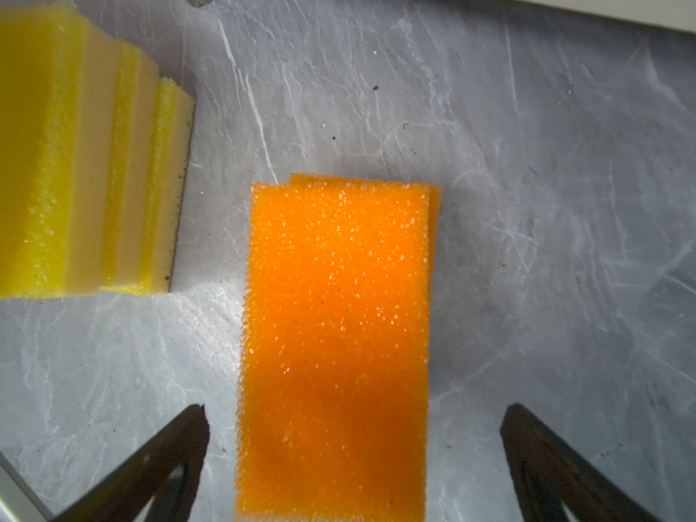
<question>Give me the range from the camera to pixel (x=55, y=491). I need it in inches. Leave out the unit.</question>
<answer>7.3</answer>
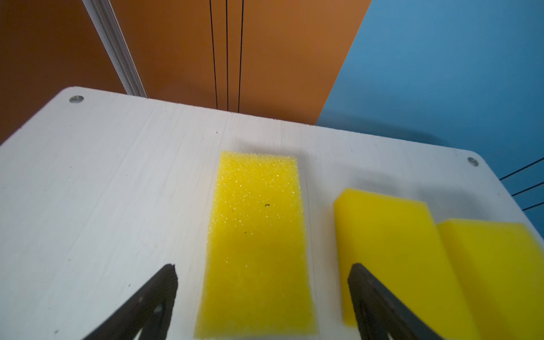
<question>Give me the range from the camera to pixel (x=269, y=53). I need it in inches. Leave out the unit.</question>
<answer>14.7</answer>
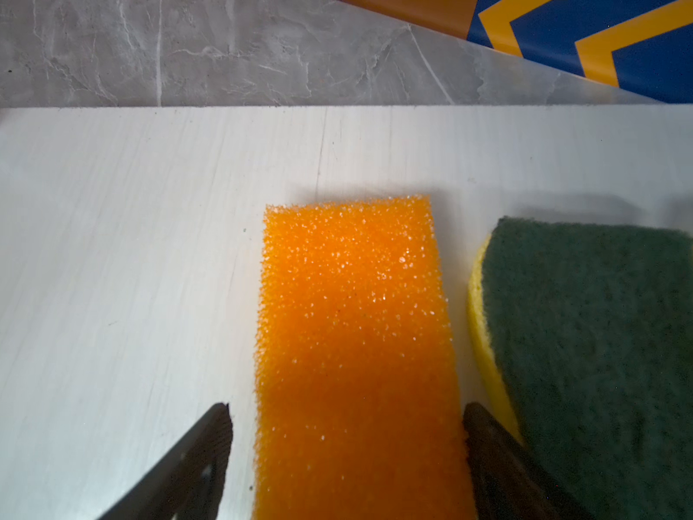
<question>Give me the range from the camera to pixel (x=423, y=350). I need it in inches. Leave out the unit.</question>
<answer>3.9</answer>
